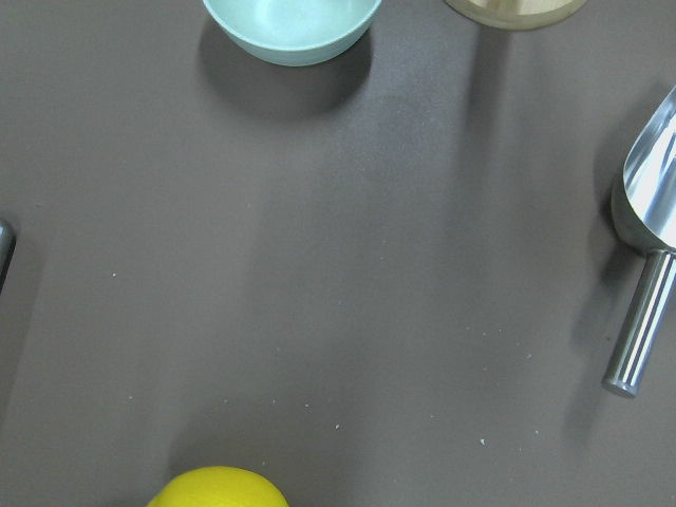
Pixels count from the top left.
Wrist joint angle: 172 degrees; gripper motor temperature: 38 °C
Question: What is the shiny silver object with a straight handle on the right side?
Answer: A scoop

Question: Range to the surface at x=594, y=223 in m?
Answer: ~0.354 metres

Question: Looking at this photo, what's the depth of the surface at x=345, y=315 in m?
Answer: ~0.342 metres

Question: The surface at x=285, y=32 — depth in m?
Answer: ~0.381 metres

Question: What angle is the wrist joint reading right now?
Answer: The wrist joint angle reads 172 degrees.

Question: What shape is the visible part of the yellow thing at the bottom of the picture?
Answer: Rounded, like a dome

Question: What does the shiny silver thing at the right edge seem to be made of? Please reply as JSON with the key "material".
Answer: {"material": "metal"}

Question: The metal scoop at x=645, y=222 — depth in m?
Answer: ~0.300 metres

